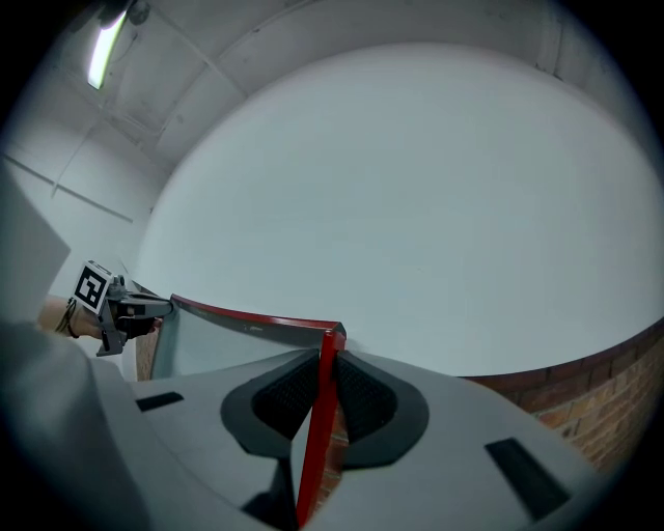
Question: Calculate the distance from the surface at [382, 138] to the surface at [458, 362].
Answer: That's roughly 28.0 cm.

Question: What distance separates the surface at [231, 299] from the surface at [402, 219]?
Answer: About 24.4 cm, straight-line.

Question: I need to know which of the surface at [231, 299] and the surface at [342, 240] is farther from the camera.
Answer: The more distant is the surface at [231, 299].

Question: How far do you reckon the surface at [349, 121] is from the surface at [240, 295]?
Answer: It comes to 34.2 cm.

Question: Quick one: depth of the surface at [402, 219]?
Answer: Estimated at 14.6 cm.

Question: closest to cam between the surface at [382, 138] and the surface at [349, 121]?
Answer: The surface at [382, 138] is the nearer one.

